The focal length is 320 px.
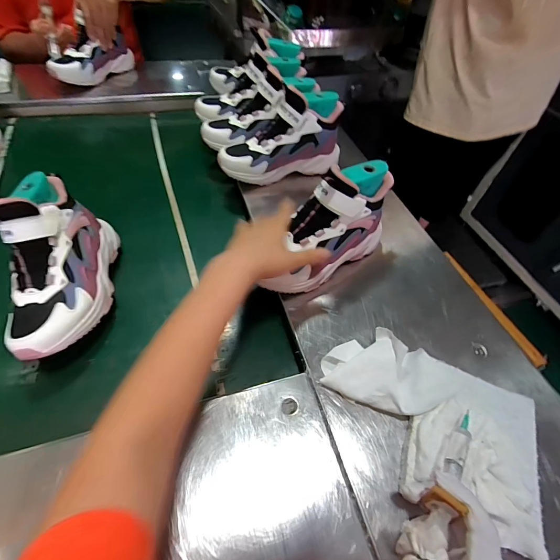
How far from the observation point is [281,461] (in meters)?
0.330

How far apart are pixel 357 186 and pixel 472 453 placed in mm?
326

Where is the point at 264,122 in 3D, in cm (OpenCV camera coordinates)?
(-3.0, -29.7, 59.9)

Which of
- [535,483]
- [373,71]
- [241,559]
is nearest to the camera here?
[241,559]

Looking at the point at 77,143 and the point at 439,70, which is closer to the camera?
the point at 439,70

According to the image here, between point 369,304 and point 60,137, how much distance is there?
87.6 cm

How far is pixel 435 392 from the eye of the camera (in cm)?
36.0

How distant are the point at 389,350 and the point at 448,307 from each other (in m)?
0.135

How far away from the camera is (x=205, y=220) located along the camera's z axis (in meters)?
0.592

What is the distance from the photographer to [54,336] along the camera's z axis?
37.2 cm

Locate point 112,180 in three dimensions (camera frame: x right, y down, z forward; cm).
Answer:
(-48.7, -29.0, 92.6)

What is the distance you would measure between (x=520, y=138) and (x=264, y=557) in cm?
158.6

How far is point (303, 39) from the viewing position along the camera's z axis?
0.835 meters

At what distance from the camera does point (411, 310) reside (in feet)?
1.476

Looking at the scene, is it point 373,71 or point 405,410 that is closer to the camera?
point 405,410

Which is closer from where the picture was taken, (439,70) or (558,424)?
(558,424)

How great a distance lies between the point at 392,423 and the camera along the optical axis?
0.360 m

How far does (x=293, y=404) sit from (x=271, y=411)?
0.027 m

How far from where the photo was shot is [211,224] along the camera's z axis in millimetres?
586

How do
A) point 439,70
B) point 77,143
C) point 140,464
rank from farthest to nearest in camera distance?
point 77,143, point 439,70, point 140,464

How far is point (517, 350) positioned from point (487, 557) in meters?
0.278

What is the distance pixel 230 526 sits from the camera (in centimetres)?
29.7

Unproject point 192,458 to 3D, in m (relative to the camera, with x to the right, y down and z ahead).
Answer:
(-0.089, 0.181, 0.322)
